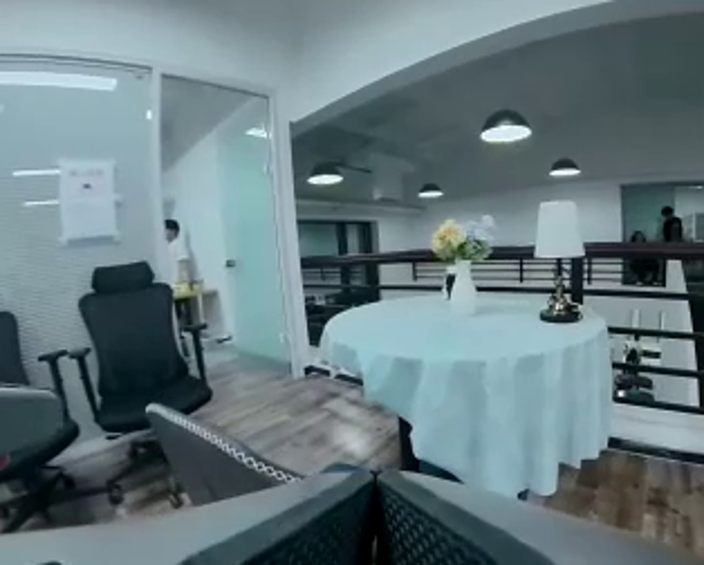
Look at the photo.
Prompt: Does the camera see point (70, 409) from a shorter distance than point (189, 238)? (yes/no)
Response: Yes.

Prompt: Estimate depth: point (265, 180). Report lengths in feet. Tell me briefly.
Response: I'd estimate 8.8 feet.

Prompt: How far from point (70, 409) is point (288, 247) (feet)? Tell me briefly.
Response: I get 6.1 feet.

